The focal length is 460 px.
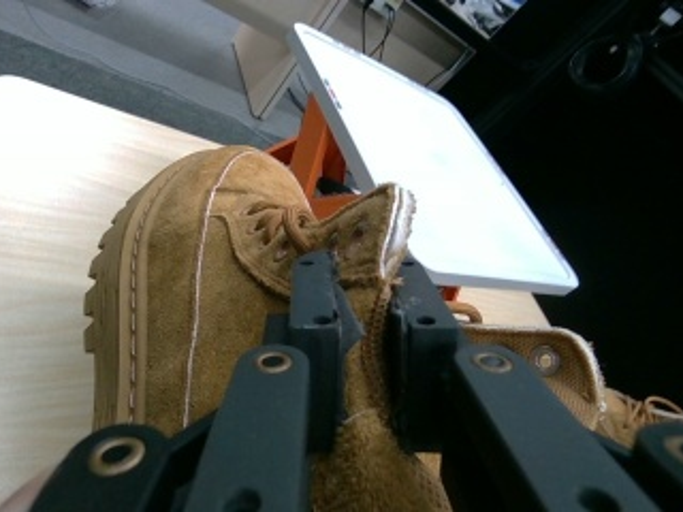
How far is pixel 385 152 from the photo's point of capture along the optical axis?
0.341m

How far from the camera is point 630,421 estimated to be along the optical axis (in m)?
0.548

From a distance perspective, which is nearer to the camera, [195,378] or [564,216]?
[195,378]

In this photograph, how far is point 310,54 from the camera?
1.205 ft

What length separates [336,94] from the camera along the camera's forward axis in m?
0.346

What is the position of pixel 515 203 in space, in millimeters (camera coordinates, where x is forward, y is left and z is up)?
(452, -165, 50)

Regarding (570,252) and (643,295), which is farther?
(570,252)

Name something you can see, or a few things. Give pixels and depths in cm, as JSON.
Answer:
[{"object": "suede collar", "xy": [366, 280], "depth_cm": 10.1}]

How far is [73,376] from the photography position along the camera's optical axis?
0.907ft

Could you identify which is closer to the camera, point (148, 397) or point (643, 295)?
point (148, 397)

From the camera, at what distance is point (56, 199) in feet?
1.118

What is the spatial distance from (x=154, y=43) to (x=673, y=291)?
1.826 metres

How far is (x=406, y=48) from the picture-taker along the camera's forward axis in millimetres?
1702

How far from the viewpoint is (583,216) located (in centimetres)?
133.9

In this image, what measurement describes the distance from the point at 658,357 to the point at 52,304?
1344 millimetres

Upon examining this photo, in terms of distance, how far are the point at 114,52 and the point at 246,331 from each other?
1.705 metres

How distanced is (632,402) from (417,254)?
46.9 centimetres

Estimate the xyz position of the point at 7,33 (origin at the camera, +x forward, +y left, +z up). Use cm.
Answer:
(124.4, 94.2, 62.9)
